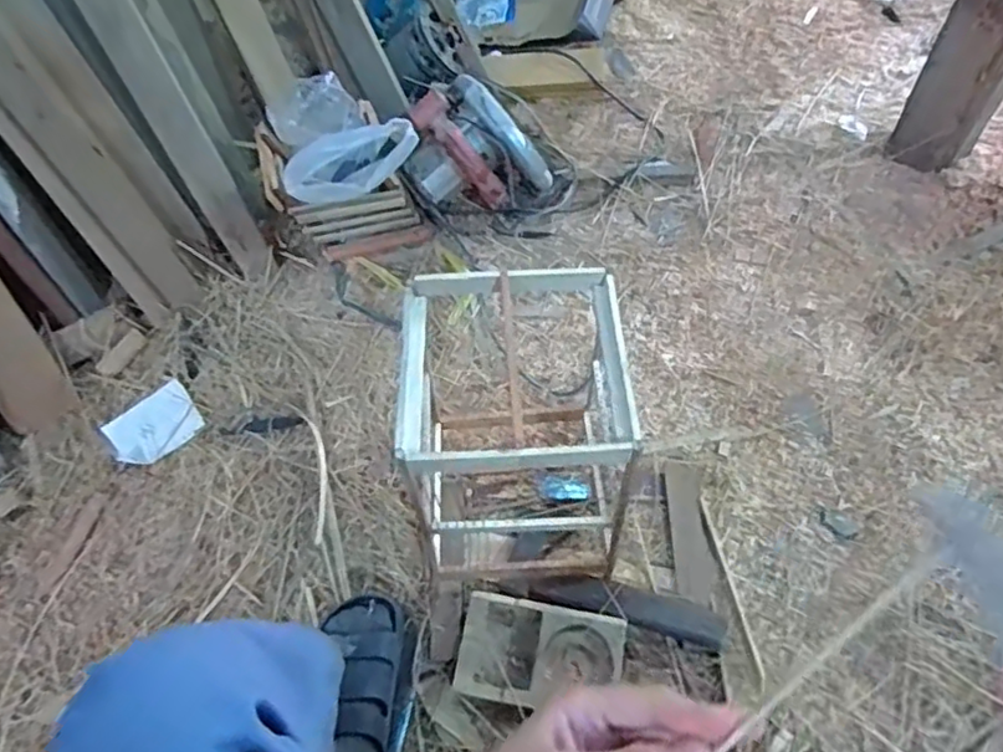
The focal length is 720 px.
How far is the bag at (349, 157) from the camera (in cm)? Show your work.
Edge pixels: (281, 178), (417, 145)
Actual span ≈ 21.5 cm
Span in the image = √((417 − 281)² + (178 − 145)²) = 140 px
Distance = focal length × actual span ÷ span in the image = 720 × 21.5 ÷ 140 = 110.6 cm
